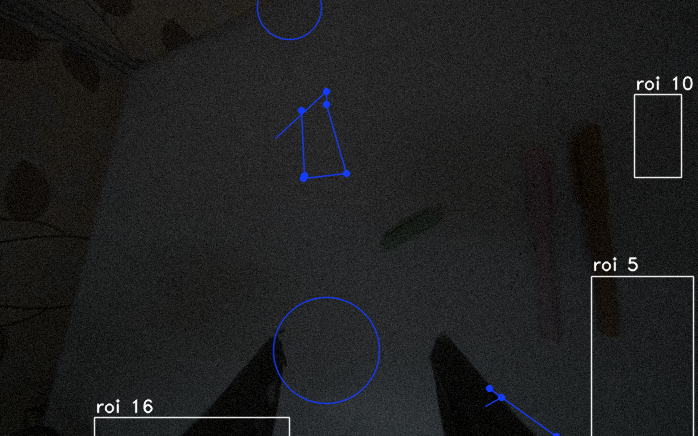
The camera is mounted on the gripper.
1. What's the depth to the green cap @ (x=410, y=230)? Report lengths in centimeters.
22.4 cm
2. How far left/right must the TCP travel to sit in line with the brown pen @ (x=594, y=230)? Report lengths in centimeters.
right by 16.8 cm
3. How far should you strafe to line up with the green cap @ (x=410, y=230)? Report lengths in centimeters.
right by 5.1 cm
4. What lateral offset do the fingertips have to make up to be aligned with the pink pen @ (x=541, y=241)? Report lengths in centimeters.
right by 13.8 cm
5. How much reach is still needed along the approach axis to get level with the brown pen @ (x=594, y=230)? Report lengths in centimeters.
8.5 cm
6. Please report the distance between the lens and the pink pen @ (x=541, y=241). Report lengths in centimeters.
18.1 cm
